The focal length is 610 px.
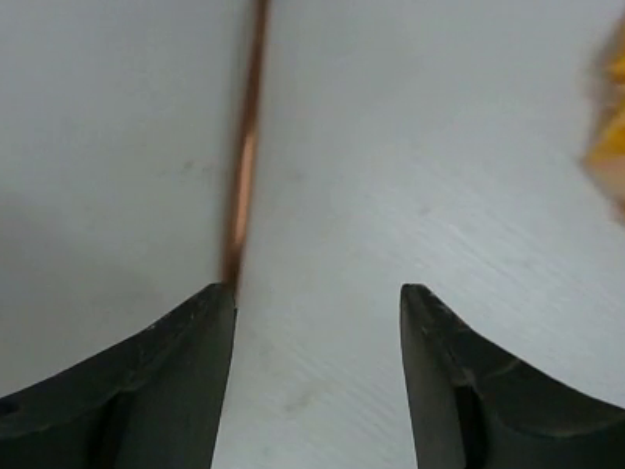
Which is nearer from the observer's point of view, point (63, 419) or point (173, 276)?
point (63, 419)

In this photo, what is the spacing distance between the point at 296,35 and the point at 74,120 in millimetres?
85

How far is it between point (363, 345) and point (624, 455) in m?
0.19

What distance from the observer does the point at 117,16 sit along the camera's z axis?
21.8cm

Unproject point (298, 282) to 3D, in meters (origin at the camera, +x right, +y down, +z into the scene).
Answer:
(-0.005, 0.018, 0.228)

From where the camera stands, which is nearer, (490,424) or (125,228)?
(490,424)

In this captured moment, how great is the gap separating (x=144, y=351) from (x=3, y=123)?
0.15 metres

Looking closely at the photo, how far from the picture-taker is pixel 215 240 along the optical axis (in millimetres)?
223

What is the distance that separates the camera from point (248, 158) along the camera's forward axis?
22.3 cm

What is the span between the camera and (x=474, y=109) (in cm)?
23.9

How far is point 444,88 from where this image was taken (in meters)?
0.24

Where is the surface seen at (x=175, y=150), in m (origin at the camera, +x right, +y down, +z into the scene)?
(-0.049, -0.030, 0.221)

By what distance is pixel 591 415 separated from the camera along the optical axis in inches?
2.70

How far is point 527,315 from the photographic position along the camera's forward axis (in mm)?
243

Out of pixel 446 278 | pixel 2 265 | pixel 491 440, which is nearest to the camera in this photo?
pixel 491 440

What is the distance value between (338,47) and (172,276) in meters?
0.10

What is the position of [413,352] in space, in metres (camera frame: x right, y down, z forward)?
(0.022, 0.025, 0.129)

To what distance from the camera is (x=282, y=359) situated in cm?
22.7

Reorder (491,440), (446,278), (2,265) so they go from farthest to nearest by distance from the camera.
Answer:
1. (446,278)
2. (2,265)
3. (491,440)

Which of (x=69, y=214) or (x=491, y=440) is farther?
(x=69, y=214)

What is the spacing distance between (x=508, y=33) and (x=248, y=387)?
17.2 cm

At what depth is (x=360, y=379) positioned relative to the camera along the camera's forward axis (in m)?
0.23

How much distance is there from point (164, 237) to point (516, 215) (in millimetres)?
137
